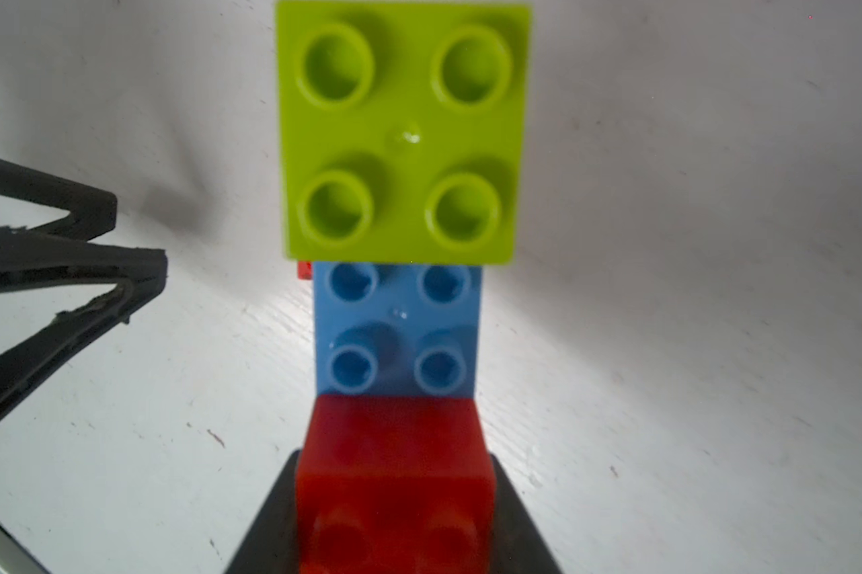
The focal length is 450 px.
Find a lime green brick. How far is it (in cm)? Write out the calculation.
Position in the image: (401, 78)
Edges: (280, 128), (521, 135)
Apparent span = √((521 − 280)² + (135 − 128)²) = 241 px
Real span ≈ 3.1 cm
Depth = focal length × real span / apparent span = 450 × 3.1 / 241 = 5.8 cm
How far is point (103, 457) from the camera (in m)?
0.202
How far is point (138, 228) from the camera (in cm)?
18.3
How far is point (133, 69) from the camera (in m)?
0.175
